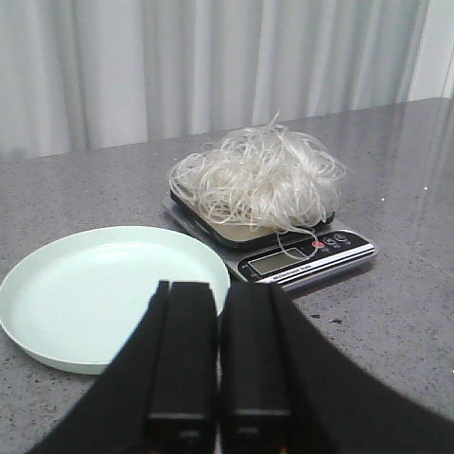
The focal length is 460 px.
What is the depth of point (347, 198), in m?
0.598
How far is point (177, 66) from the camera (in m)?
0.780
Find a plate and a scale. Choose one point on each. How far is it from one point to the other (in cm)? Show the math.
Plate: at (72, 302), depth ≈ 38.5 cm
Scale: at (253, 255), depth ≈ 42.2 cm
Gap across the image ≈ 15.6 cm
Depth gap = 42.2 − 38.5 = 3.7 cm
Total distance = √(gap across the image² + depth gap²) = √(15.6² + 3.7²) = 16.0 cm
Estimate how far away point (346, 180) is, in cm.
65.3
